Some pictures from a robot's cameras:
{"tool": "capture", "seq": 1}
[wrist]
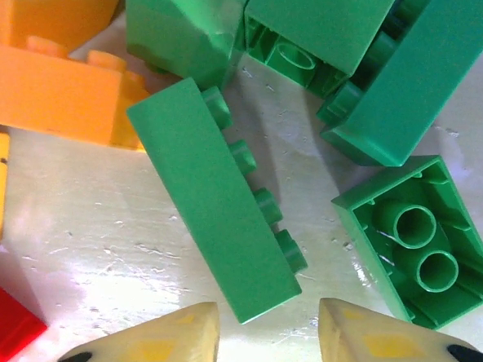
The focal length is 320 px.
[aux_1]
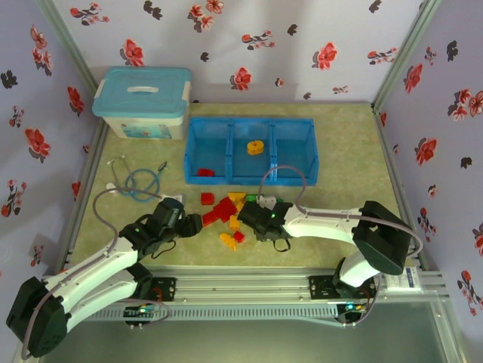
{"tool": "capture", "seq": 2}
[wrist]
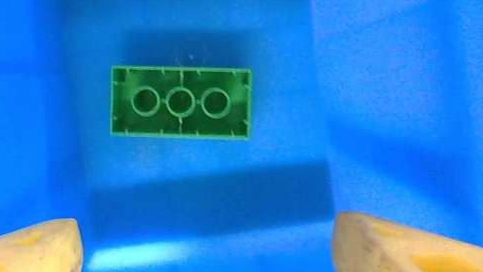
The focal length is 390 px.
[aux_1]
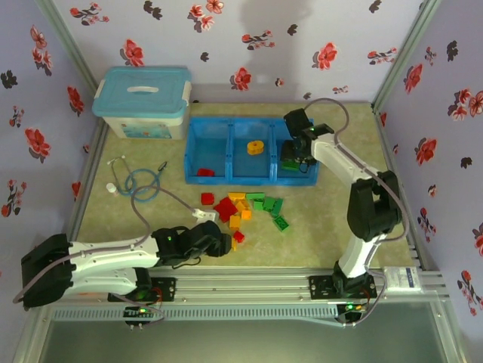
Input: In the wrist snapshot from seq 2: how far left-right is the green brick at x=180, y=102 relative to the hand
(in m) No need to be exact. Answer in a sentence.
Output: The off-center distance of the green brick at x=180, y=102 from the gripper centerline is 0.01 m to the left.
